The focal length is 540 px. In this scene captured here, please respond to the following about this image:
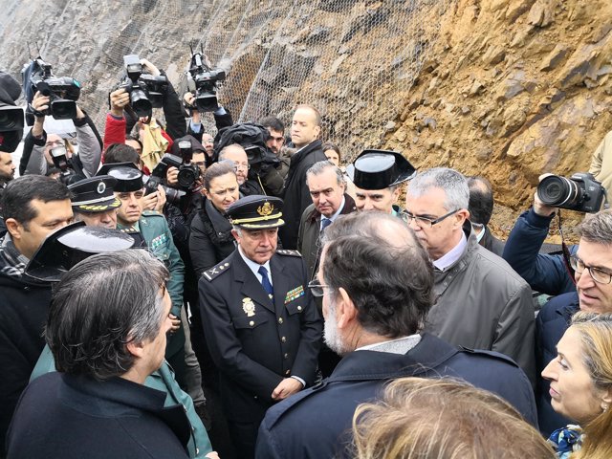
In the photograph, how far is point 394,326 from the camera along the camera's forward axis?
167 cm

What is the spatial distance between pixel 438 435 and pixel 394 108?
23.3 ft

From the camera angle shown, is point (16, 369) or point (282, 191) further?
point (282, 191)

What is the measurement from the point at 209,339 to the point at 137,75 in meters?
3.08

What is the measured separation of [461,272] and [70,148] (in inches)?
183

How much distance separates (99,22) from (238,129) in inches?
610

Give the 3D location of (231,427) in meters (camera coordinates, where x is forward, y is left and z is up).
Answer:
(3.24, 0.44, -1.19)

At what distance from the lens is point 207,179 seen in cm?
400

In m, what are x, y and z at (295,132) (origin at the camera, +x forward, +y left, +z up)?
(5.07, 0.09, 0.91)

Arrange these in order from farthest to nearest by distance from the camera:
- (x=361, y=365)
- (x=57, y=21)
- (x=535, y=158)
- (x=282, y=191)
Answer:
1. (x=57, y=21)
2. (x=535, y=158)
3. (x=282, y=191)
4. (x=361, y=365)

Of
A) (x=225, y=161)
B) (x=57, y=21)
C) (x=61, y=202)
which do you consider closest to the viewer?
(x=61, y=202)

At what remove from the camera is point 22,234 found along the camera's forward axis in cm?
270

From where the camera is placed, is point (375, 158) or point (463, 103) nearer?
point (375, 158)

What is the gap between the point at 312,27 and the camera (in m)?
9.14

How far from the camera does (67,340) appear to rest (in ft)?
5.32

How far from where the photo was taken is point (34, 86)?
4738 mm

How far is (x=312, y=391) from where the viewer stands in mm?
1576

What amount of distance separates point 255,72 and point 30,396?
934cm

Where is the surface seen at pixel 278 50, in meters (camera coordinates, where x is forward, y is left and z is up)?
(9.44, 0.48, 3.13)

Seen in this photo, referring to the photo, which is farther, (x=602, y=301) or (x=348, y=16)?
(x=348, y=16)

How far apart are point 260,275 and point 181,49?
13.1m

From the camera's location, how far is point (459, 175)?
109 inches

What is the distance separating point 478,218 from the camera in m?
3.46
